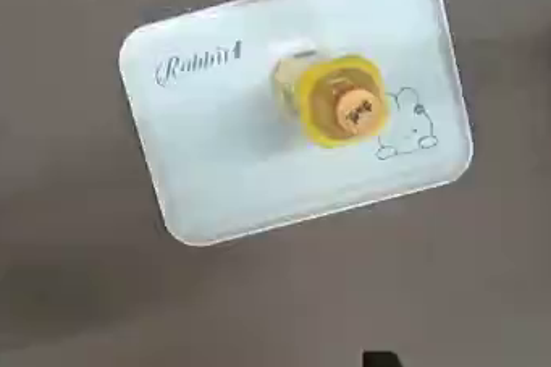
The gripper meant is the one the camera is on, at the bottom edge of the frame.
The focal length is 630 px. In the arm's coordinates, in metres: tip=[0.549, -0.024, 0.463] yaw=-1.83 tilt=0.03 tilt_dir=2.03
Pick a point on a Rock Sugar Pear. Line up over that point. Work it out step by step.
Rock Sugar Pear: at (346, 99)
Going straight down, the gripper lands at: (223, 130)
Offset right in the image ≈ 0.081 m
Offset up in the image ≈ 0.046 m
Image right, in the arm's axes = (cos(yaw), sin(yaw)) = (cos(-1.83), sin(-1.83)) = (-0.256, -0.967)
Image up, in the arm's axes = (-sin(yaw), cos(yaw)) = (0.967, -0.256)
Move = offset right · image right + offset up · image up = 0.081 · (-0.256, -0.967) + 0.046 · (0.967, -0.256) = (0.024, -0.090) m
Goal = tip + move = (0.549, -0.024) + (0.024, -0.090) = (0.573, -0.114) m
Distance to move = √(0.024² + (-0.090)²) = 0.093 m
Already lined up (within 0.02 m)? 0.093 ≥ 0.02, so no
